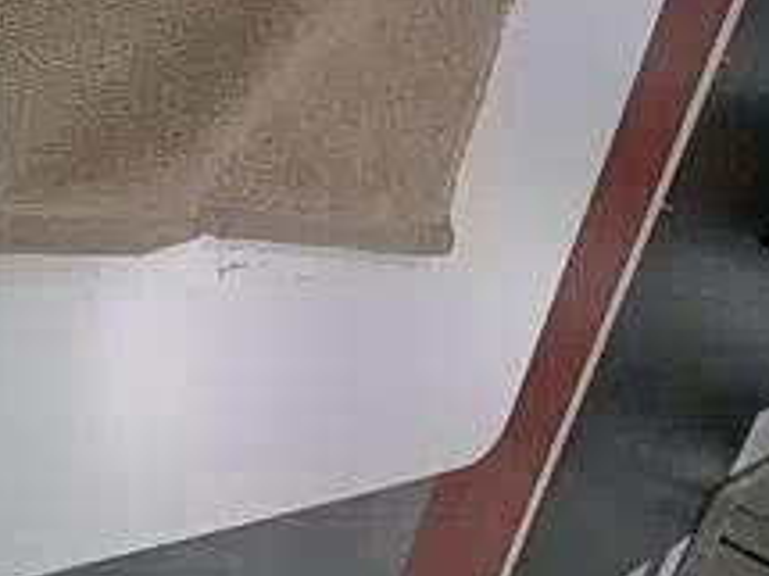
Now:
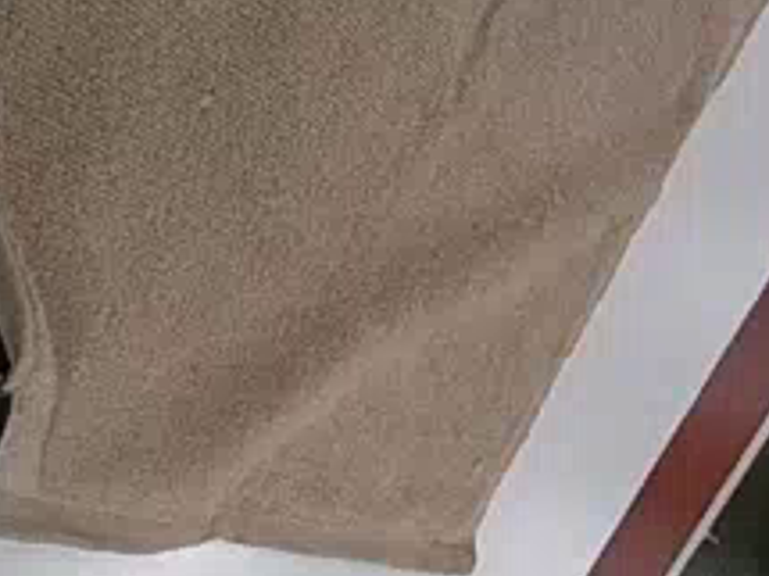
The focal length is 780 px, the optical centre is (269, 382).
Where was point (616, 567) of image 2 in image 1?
[583, 259]
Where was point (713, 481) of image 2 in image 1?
[660, 151]
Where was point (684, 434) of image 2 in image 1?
[626, 111]
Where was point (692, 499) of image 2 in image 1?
[642, 174]
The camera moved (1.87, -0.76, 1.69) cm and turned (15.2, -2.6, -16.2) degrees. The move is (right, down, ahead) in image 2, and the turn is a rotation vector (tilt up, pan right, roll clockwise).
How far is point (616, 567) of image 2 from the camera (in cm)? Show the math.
Match in image 1: (583, 259)
Lens distortion: small
Without the rotation = (583, 259) rotated by (-15.2, 2.6, 16.2) degrees = (621, 565)
Parallax in x = 621 - 616 = 5 px, too small to triangulate
Depth by eye ≈ 245.8 cm
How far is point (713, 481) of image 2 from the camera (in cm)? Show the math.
Match in image 1: (660, 151)
Lens distortion: small
Without the rotation = (660, 151) rotated by (-15.2, 2.6, 16.2) degrees = (716, 480)
Parallax in x = 716 - 713 = 3 px, too small to triangulate
Depth by eye ≈ 260.1 cm
